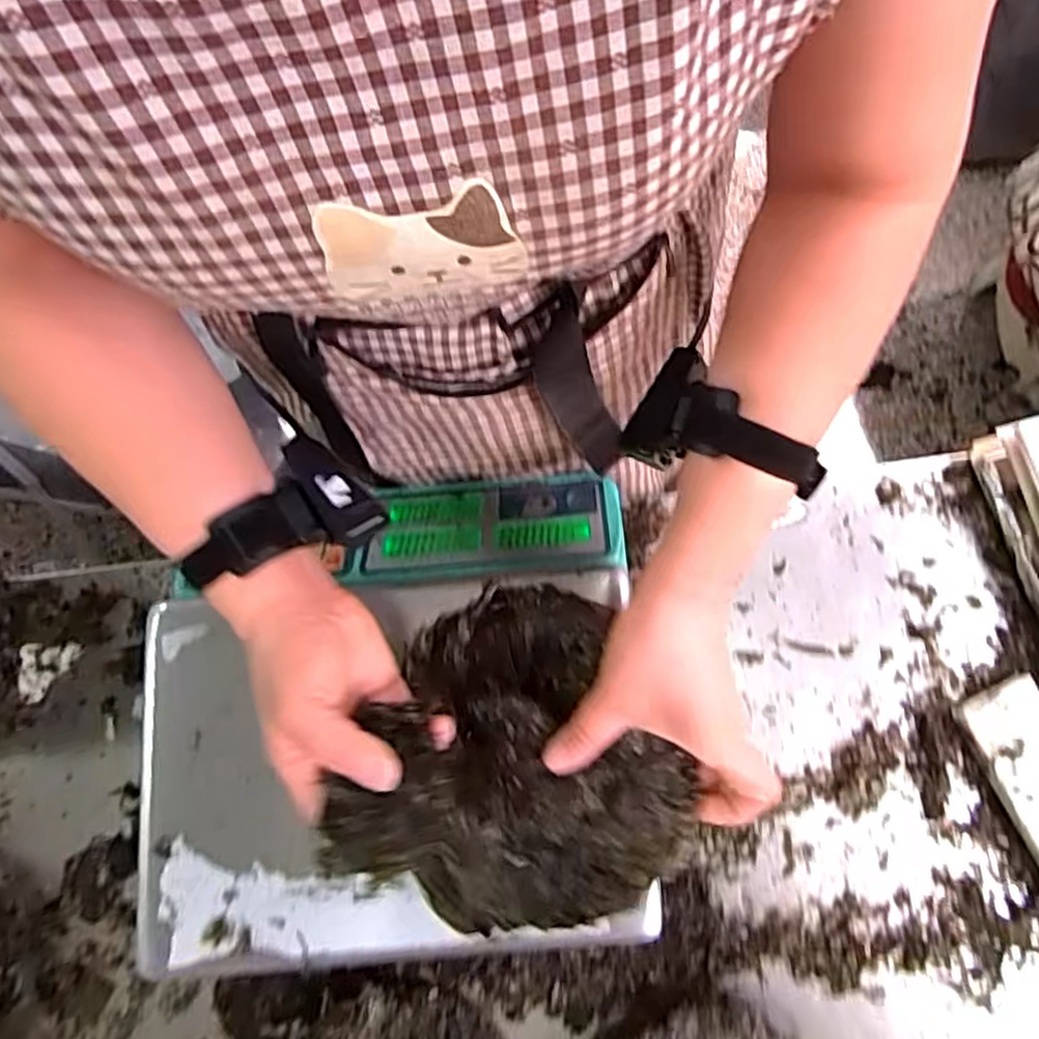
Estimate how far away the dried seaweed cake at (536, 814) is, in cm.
42.7
